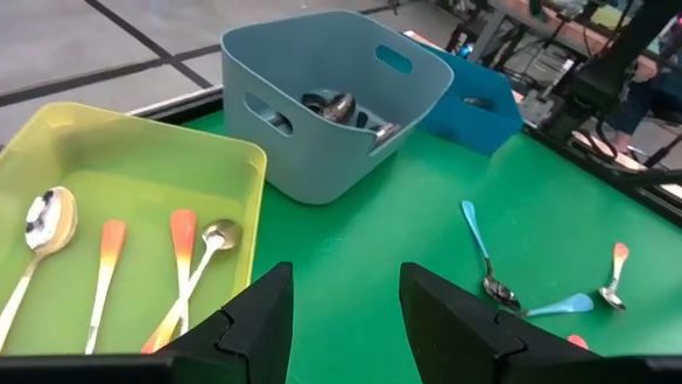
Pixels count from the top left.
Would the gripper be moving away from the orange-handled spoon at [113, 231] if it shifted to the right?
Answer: yes
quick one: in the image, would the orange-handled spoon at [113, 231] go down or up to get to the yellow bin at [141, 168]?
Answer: up
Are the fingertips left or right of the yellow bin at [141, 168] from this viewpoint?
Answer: right
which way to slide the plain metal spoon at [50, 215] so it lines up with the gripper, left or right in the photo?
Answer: right
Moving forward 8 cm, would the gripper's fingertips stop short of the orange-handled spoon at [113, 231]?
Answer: yes
